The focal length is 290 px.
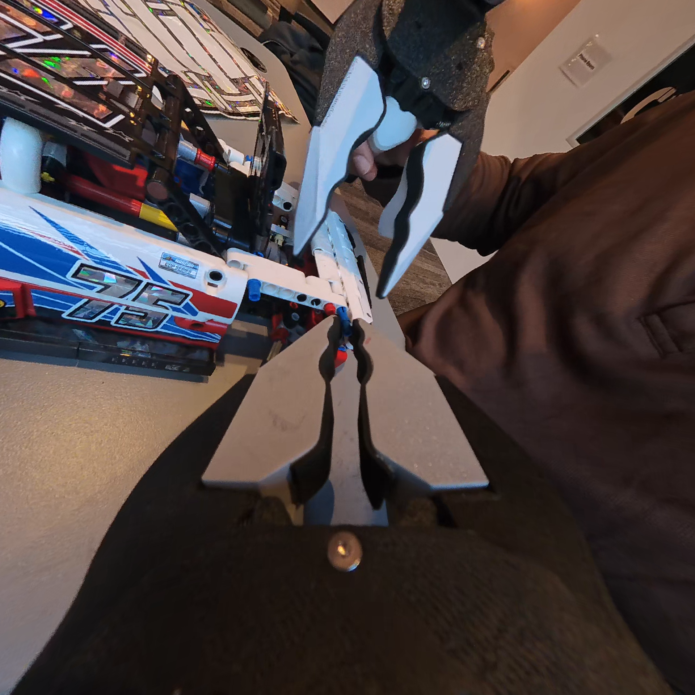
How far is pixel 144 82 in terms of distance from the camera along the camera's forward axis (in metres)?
0.107

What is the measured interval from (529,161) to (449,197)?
0.264 m

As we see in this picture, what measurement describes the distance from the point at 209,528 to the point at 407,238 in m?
0.170

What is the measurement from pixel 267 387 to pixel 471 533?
0.210 ft

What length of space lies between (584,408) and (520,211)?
0.264 m

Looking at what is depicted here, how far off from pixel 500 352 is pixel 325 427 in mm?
211

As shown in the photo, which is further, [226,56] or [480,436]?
[226,56]

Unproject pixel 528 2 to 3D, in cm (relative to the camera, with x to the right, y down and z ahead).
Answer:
(149.9, -285.4, 241.3)

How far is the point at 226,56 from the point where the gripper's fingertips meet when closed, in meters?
0.347

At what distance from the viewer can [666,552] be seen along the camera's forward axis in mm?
155

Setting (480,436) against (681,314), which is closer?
(480,436)

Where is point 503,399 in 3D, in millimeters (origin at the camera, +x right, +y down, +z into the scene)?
(120, 40, 223)

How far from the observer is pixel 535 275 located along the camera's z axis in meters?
0.246

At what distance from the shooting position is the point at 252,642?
0.133ft

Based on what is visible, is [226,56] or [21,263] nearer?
[21,263]

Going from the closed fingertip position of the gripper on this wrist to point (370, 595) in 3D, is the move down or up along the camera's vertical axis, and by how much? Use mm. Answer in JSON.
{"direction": "down", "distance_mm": 53}

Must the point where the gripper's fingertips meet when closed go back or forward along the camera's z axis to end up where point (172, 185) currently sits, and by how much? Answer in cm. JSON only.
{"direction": "back", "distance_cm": 5.5}

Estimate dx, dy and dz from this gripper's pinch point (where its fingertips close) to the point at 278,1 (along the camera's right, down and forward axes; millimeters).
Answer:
(-91, -439, 231)

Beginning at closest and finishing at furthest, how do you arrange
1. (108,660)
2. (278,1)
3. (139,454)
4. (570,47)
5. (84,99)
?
(108,660) < (84,99) < (139,454) < (278,1) < (570,47)

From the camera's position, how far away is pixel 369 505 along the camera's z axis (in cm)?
16.7

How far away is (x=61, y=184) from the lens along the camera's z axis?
98 millimetres

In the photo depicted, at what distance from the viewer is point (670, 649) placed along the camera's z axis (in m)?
0.154

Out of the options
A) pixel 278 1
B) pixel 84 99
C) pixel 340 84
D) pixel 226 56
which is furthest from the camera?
pixel 278 1

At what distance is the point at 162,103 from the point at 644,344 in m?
0.283

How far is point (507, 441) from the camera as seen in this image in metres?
0.073

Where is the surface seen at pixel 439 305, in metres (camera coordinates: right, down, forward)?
(0.096, -0.044, 0.305)

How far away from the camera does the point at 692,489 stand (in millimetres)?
153
